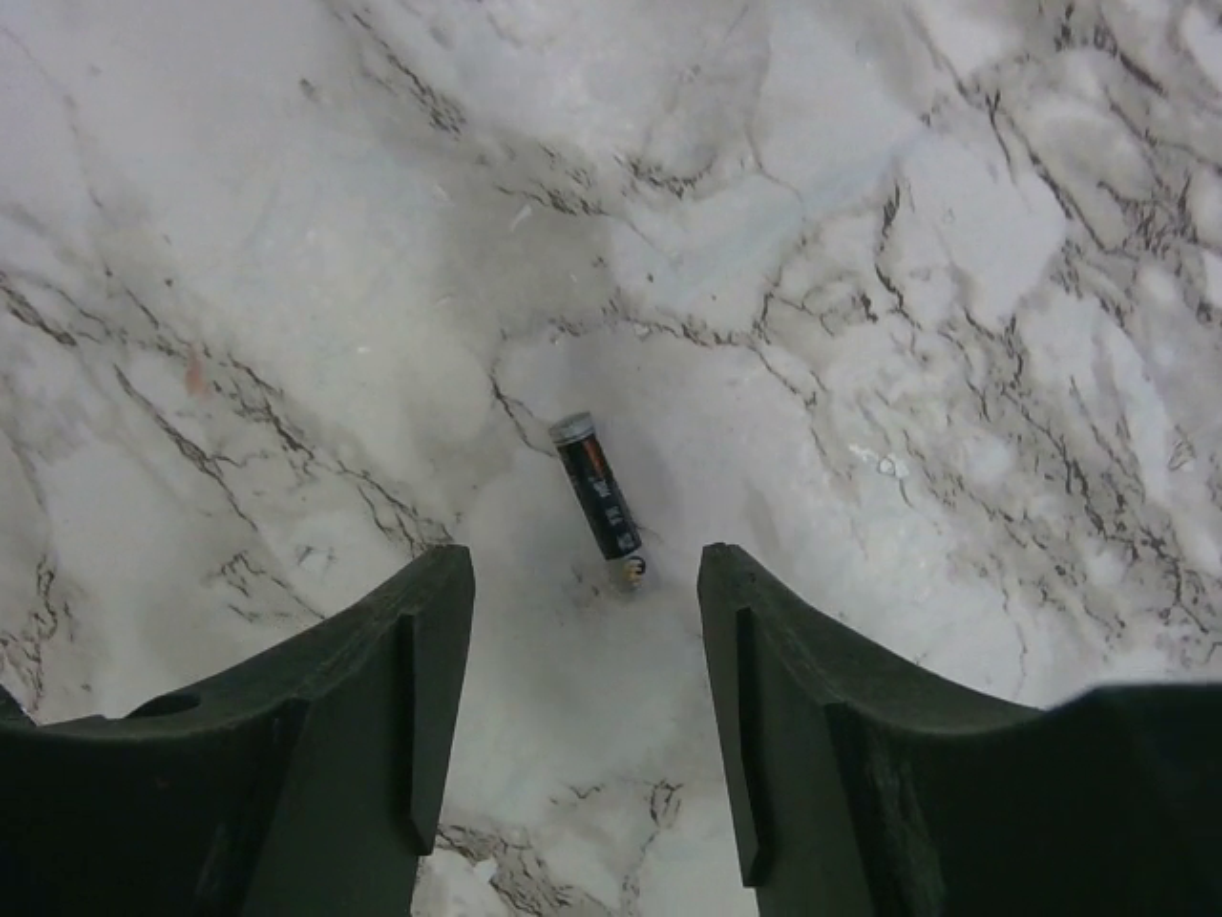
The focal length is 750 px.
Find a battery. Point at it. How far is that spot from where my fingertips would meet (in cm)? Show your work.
Where the fingertips would meet: pixel (585, 561), depth ≈ 14.9 cm
Battery: pixel (575, 438), depth ≈ 16.8 cm
Forward = object depth − fingertip depth = 16.8 − 14.9 = 1.9 cm
Right of the fingertips ≈ -0.3 cm
Down from the fingertips ≈ -2.5 cm
Straight-line distance = √(forward² + right² + down²) = √(1.9² + (-0.3)² + (-2.5)²) = 3.2 cm
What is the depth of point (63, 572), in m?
0.180
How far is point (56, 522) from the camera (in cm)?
17.8
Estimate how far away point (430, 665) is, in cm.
11.2
